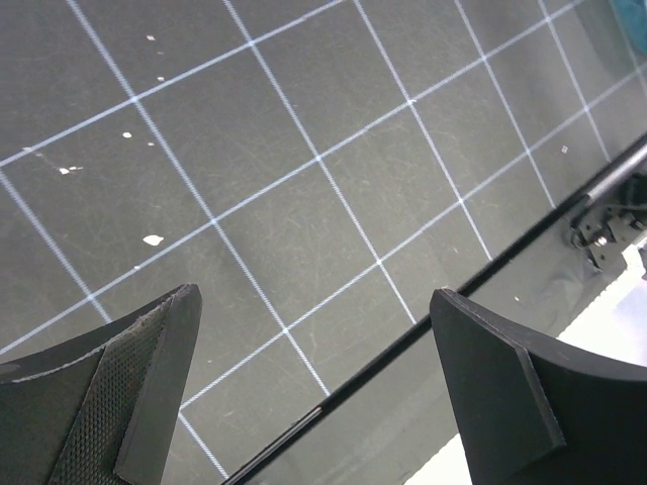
What's the distance to the spot at pixel (23,461) from the camera position?
Answer:
around 6.3 cm
Range to the spot at pixel (390,68)?
Answer:
around 36.8 cm
Is it the case that the spot at pixel (389,114) is closer to the camera than the spot at pixel (199,390)?
Answer:
no
